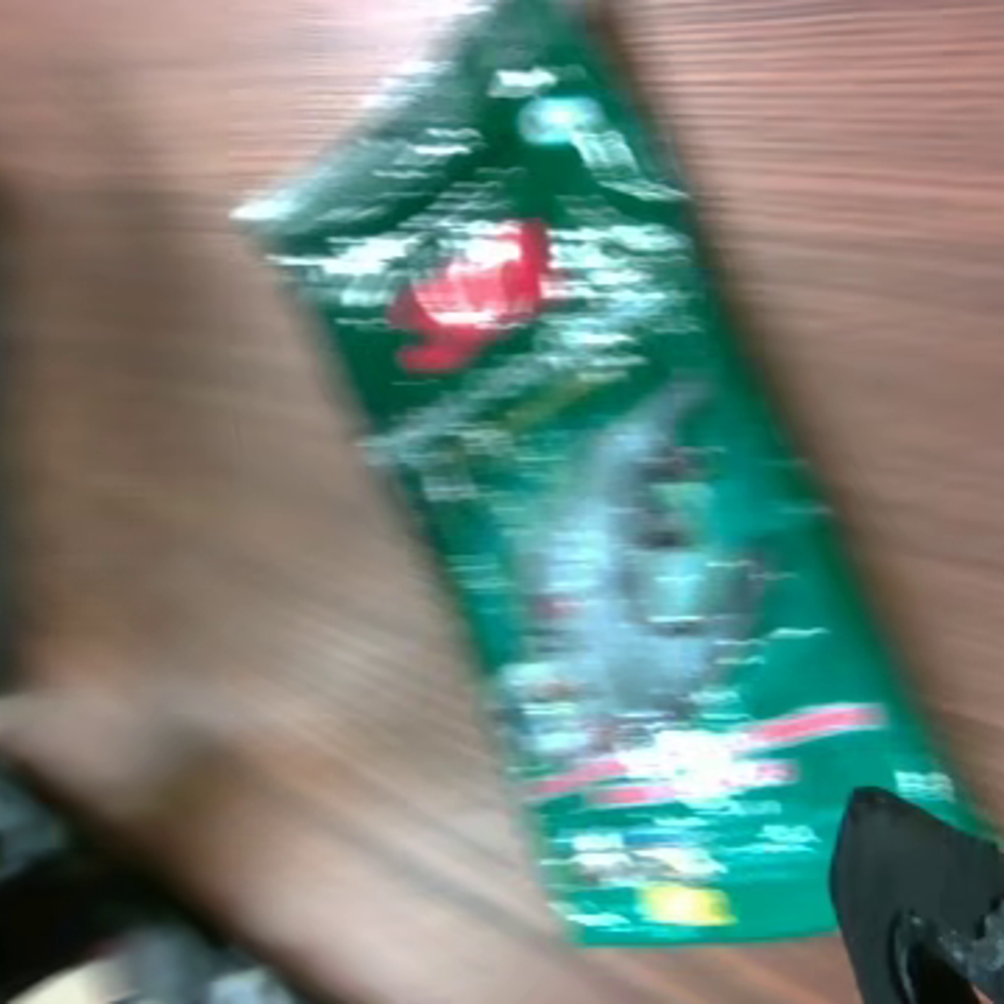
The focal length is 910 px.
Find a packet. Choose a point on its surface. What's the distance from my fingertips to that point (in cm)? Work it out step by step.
Where the fingertips would meet: at (396, 831), depth ≈ 9.5 cm
Packet: at (478, 241), depth ≈ 28.3 cm
Forward = object depth - fingertip depth = 28.3 - 9.5 = 18.8 cm
Right of the fingertips ≈ 2.5 cm
Down from the fingertips ≈ -11.6 cm
Distance = √(forward² + right² + down²) = √(18.8² + 2.5² + (-11.6)²) = 22.2 cm
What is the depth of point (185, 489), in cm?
42.2
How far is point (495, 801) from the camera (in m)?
0.340
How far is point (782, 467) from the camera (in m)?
0.249
